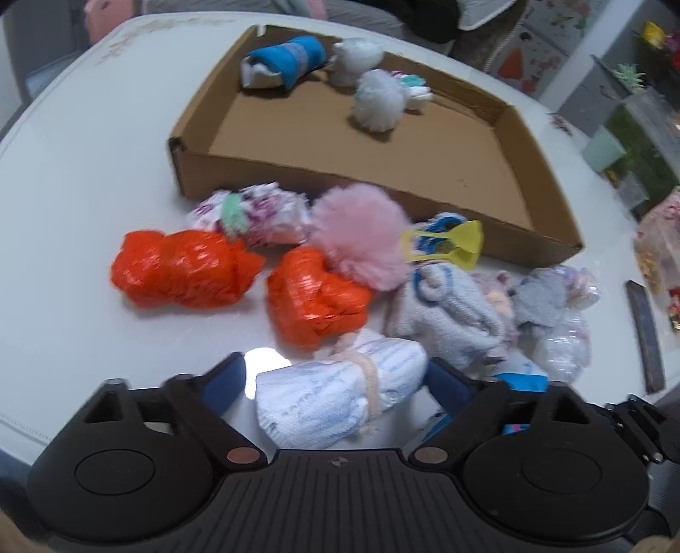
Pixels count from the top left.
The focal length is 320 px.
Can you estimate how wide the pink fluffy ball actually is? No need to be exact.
Approximately 5 centimetres
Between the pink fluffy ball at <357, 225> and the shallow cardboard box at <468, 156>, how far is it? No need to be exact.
Approximately 20 centimetres
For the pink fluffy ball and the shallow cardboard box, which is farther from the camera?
The shallow cardboard box
